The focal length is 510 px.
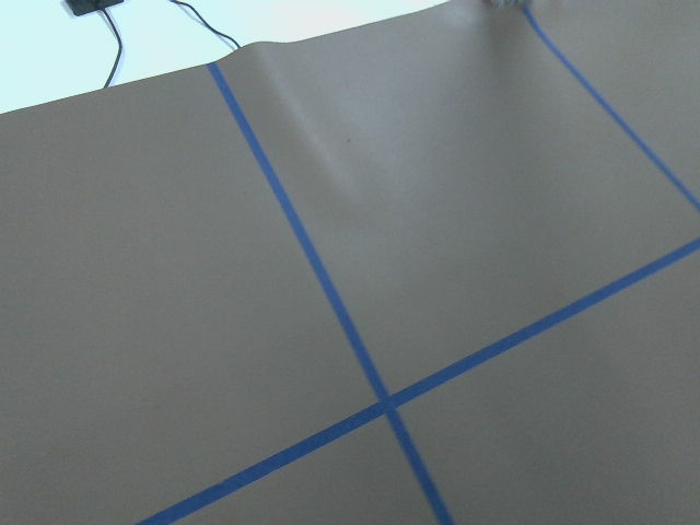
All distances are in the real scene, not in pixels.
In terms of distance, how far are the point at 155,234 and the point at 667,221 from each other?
17.91 inches

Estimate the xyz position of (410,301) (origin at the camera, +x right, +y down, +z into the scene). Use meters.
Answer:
(0.049, 0.030, 0.413)

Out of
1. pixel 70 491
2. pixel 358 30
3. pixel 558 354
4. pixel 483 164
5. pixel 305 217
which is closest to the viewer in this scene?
pixel 70 491

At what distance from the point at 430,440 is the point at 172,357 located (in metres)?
0.200

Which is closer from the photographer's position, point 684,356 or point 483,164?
point 684,356

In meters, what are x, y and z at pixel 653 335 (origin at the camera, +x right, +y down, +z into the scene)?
(0.247, 0.057, 0.412)

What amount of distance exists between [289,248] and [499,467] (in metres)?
0.232

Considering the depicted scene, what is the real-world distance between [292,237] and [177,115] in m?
0.174

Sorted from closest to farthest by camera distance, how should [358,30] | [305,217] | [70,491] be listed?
[70,491], [305,217], [358,30]

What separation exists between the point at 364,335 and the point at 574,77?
37.0cm

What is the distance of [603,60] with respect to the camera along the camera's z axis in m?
0.553

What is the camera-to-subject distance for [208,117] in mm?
485

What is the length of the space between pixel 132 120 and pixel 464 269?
0.335m

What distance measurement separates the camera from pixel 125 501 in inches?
13.24

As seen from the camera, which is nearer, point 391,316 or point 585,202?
point 391,316

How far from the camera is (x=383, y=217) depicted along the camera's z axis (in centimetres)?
44.7

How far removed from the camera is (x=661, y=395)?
1.279 ft

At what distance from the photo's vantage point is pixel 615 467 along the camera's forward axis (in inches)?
14.34

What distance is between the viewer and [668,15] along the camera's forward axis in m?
0.594

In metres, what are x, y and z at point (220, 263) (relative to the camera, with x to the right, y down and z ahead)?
(-0.107, -0.001, 0.418)

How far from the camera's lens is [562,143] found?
0.497 meters

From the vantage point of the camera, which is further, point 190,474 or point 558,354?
point 558,354

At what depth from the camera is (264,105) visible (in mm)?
496
